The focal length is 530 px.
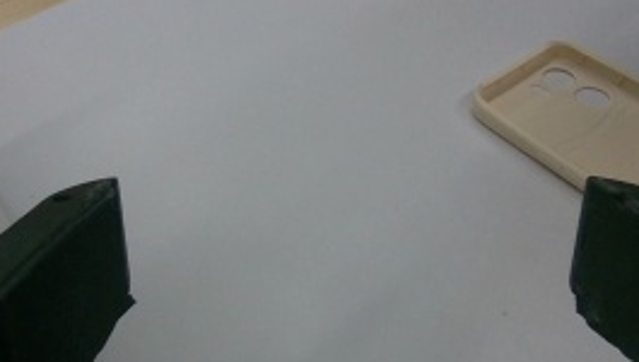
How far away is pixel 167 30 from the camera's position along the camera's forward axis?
0.346 meters

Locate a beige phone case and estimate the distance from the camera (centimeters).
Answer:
(616,129), 27.4 centimeters

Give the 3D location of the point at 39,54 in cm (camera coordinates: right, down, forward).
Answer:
(-18.2, -8.2, 33.2)

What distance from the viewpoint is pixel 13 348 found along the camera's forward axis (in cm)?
6.3

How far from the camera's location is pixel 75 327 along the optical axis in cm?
7.8

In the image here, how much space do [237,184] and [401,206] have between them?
0.080 metres

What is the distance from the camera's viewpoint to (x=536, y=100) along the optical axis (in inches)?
11.39

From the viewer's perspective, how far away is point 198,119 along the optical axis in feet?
0.943

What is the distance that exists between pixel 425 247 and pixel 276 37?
0.178m

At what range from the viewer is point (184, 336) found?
205mm

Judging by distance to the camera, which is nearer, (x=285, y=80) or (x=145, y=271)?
(x=145, y=271)

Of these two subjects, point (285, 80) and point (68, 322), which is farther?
point (285, 80)

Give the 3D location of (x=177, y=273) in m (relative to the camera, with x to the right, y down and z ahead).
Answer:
(-0.061, 0.040, 0.223)

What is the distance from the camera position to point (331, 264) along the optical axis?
0.226 m

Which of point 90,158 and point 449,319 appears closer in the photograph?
point 449,319

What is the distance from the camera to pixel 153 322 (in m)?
0.209

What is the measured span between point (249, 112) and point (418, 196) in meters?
0.106

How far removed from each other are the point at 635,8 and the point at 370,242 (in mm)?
260
